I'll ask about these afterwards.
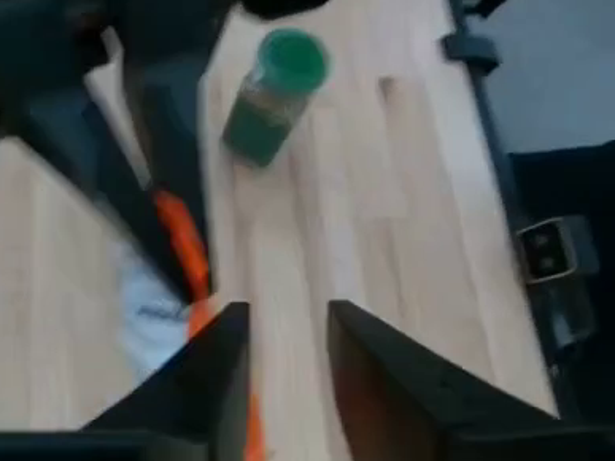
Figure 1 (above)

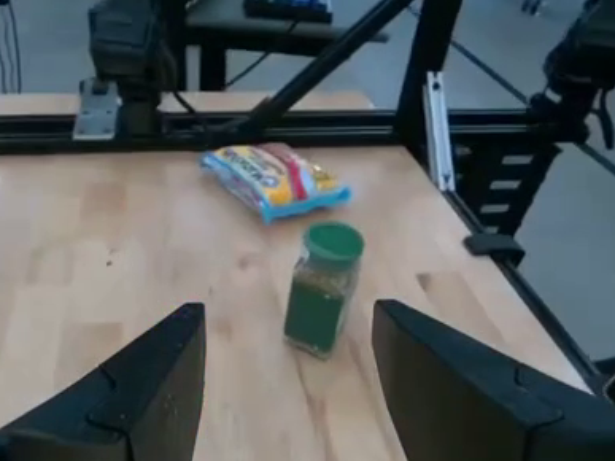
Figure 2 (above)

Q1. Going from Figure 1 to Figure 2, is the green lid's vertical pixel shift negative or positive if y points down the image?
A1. positive

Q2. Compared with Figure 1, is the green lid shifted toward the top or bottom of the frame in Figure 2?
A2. bottom

